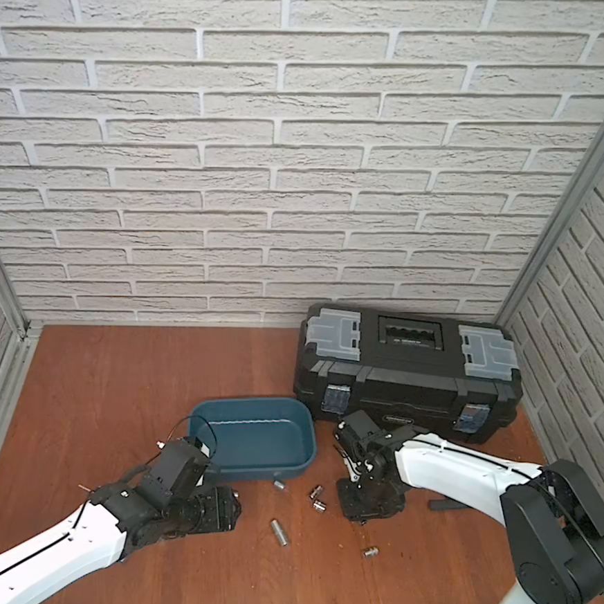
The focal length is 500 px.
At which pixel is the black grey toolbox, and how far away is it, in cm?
(445, 377), 91.6 cm
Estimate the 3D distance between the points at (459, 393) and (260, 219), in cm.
52.3
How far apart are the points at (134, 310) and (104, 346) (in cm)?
12.3
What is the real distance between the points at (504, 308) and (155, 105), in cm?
90.4
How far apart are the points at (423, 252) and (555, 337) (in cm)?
32.7
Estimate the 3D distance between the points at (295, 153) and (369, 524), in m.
0.70
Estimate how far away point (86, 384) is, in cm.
111.9
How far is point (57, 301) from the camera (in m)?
1.22
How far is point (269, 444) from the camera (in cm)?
102.8
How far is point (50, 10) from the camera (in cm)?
76.0
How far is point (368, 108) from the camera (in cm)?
87.1
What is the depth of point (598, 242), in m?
0.93
